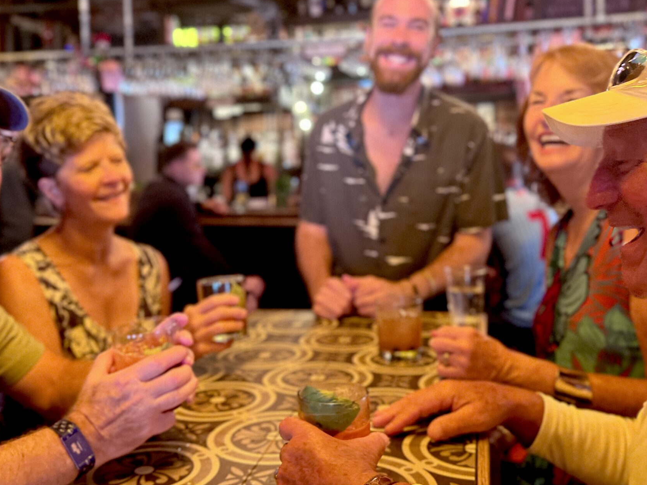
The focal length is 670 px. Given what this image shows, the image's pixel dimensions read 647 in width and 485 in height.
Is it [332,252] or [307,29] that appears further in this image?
[307,29]

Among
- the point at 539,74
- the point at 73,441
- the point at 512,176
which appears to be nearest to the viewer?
the point at 73,441

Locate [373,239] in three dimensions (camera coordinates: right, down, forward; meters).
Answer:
(0.20, -0.02, 2.77)

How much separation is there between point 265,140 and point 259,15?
6.69 feet

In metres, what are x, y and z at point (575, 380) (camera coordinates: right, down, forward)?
(0.57, 0.31, 1.57)

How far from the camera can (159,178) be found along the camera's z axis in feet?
13.9

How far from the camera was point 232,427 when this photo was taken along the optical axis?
1.44 m

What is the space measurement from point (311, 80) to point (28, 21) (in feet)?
11.4

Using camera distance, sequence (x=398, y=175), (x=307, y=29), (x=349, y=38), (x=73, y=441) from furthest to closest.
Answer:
(x=307, y=29) > (x=349, y=38) > (x=398, y=175) > (x=73, y=441)

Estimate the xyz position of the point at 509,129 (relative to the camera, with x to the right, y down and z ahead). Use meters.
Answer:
(2.08, -1.26, 7.53)

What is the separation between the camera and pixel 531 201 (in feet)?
12.5

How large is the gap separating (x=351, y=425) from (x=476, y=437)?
31 centimetres

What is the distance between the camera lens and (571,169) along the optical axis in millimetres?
1870

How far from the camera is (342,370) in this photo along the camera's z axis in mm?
1778

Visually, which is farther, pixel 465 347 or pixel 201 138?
pixel 201 138

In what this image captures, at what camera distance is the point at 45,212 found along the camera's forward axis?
15.9ft

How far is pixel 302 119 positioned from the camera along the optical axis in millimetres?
8370

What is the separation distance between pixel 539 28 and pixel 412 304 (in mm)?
3386

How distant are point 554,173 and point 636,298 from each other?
498 mm

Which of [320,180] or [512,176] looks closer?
[320,180]

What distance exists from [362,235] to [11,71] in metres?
3.92

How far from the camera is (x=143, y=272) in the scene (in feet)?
7.18

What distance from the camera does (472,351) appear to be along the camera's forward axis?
5.14 feet
